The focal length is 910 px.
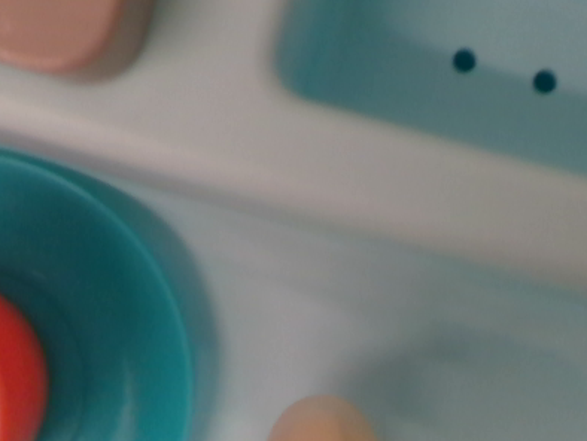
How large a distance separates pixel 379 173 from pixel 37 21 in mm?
52

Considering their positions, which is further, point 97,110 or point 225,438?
point 225,438

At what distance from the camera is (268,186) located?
0.14m

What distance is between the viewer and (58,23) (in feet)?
0.41

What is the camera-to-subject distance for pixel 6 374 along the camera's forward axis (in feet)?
0.53

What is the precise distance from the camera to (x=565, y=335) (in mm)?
192

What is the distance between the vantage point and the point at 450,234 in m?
0.14

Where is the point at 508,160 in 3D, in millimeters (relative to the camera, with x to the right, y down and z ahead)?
(32, -9, 135)

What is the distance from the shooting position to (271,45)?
137 mm

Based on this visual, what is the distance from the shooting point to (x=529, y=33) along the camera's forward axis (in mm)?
175

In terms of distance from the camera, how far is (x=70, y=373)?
7.70 inches

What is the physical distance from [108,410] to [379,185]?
90 millimetres

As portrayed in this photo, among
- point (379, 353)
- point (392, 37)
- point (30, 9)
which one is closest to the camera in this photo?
point (30, 9)

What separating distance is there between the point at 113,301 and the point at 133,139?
0.207 feet

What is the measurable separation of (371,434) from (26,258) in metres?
0.08

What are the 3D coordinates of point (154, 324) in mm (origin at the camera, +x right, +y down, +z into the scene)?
(-29, 22, 191)

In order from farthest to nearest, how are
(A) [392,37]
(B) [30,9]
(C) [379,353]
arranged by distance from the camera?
(C) [379,353], (A) [392,37], (B) [30,9]

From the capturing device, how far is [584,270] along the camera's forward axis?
0.442 feet

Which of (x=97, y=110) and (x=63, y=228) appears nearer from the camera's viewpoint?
(x=97, y=110)

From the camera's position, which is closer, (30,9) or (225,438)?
(30,9)

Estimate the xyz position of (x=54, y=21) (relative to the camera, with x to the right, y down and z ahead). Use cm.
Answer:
(-3.2, -2.7, 12.4)

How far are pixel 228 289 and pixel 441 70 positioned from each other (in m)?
0.07

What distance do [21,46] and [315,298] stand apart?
9.5 centimetres
